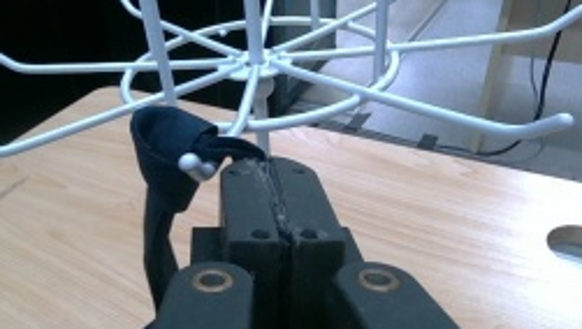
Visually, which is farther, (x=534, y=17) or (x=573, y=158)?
(x=573, y=158)

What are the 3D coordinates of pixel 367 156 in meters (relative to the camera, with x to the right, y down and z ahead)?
(0.070, -0.007, 0.492)

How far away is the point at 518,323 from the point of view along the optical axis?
0.34 meters

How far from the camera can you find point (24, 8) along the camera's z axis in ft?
3.38

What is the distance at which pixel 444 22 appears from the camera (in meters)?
2.58

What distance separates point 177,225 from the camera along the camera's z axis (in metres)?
0.41

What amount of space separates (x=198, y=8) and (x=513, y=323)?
1.22m

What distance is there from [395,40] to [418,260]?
2152 mm

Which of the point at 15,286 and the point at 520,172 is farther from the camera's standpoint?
the point at 520,172

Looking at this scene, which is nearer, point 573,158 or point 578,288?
point 578,288

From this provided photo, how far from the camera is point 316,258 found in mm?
81

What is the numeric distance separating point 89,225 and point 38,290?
75 millimetres

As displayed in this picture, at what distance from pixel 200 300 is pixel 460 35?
254.3 centimetres

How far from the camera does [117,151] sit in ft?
1.68

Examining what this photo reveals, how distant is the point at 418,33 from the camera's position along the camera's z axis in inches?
96.85

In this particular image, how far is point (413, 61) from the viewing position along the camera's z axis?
2212 mm

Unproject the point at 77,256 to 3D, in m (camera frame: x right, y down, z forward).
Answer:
(-0.172, 0.074, 0.385)
